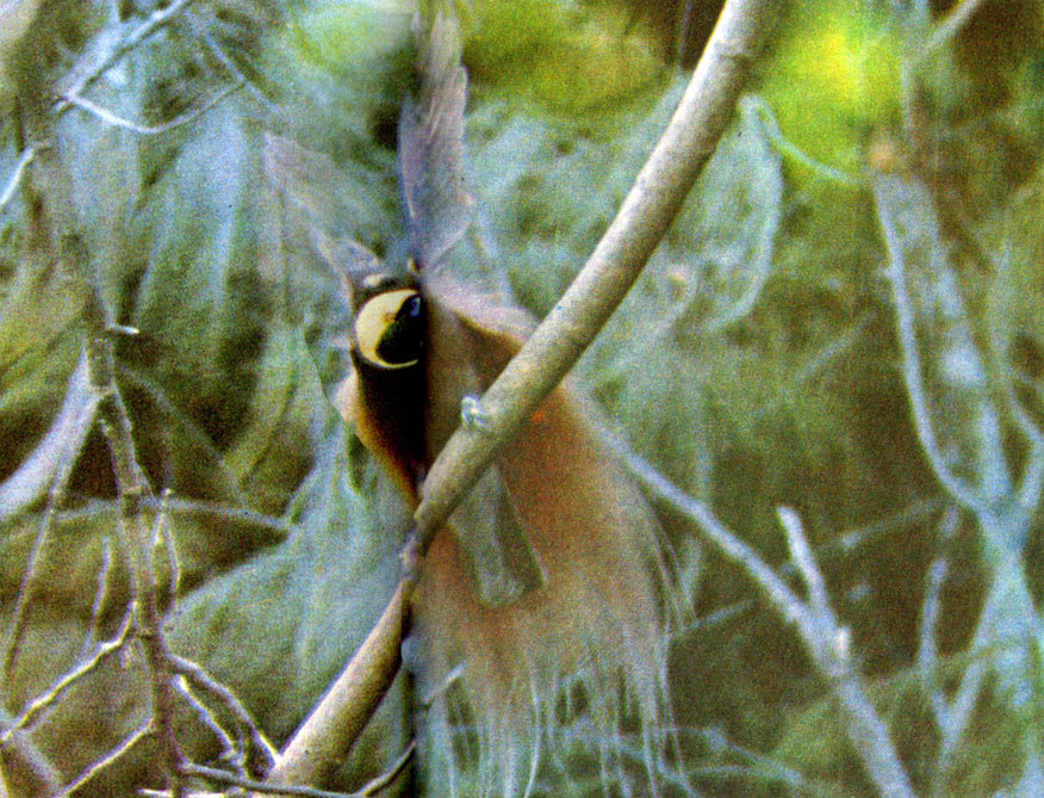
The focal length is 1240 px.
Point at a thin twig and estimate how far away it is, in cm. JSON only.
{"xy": [806, 625], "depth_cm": 66.7}
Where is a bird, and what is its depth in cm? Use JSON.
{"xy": [527, 515], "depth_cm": 78.3}
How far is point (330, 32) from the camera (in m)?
0.803
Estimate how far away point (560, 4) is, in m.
0.738
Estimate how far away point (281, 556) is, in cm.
78.3
